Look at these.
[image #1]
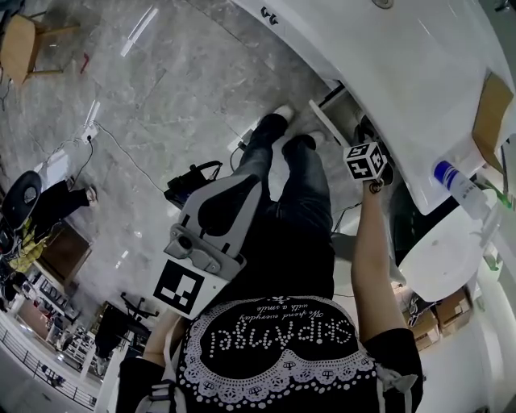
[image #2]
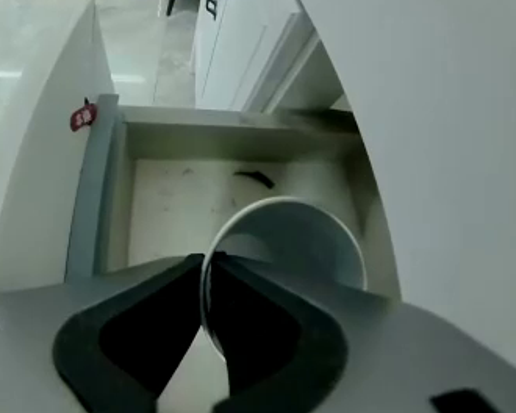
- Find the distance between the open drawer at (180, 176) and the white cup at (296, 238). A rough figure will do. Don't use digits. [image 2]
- Eleven centimetres.
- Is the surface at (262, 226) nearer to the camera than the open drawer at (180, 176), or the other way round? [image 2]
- The surface at (262, 226).
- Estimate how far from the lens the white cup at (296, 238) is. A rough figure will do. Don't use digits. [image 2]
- Fourteen centimetres.
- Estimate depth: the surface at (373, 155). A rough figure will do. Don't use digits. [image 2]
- Eight centimetres.
